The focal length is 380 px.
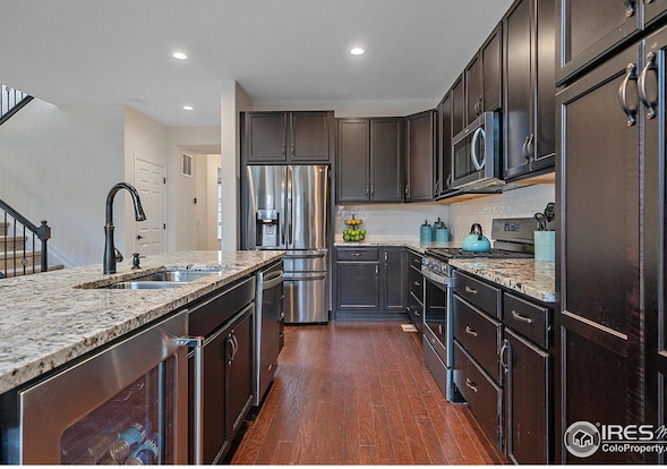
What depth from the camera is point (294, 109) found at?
504 centimetres

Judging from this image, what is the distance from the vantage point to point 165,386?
43.2 inches

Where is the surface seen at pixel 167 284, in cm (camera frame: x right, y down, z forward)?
(-72, 22, 165)

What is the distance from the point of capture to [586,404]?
1086 mm

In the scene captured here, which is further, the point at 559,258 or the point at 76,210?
the point at 76,210

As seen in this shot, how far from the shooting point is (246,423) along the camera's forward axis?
83.3 inches

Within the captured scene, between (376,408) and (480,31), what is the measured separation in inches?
122

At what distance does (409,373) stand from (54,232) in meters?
5.38

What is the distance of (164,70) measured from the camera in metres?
4.11

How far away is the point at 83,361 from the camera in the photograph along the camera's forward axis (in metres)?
0.74

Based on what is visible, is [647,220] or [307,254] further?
[307,254]

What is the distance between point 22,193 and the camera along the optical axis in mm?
5591

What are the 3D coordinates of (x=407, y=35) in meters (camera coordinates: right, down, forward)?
(0.64, -1.72, 3.29)

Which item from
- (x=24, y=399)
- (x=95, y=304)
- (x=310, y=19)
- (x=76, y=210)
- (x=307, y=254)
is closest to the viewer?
(x=24, y=399)

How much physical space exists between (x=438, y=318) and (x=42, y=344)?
234 centimetres

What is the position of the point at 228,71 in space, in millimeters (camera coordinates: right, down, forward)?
(-1122, -1735, 4085)

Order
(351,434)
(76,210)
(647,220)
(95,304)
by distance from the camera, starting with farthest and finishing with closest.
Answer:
1. (76,210)
2. (351,434)
3. (95,304)
4. (647,220)

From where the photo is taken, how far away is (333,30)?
10.4ft

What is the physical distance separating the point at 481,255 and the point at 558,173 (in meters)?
1.47

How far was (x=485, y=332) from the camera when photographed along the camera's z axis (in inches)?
71.9

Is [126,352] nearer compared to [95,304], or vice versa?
[126,352]

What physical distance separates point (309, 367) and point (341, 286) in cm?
161

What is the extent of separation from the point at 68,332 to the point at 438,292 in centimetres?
227
